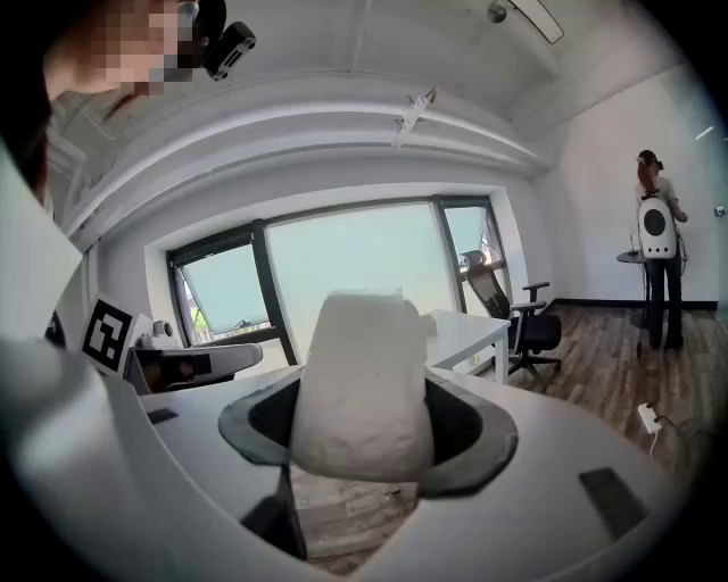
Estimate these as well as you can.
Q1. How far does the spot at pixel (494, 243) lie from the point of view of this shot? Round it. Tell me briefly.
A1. I'd estimate 181 centimeters.

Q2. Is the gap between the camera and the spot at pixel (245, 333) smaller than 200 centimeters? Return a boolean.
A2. true

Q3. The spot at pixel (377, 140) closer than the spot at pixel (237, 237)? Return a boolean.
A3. true

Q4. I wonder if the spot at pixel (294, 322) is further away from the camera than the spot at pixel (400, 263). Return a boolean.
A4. false

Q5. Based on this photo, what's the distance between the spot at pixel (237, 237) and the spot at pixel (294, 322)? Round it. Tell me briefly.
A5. 82 centimeters or so.

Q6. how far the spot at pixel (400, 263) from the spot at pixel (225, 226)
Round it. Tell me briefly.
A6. Somewhere around 149 centimeters.

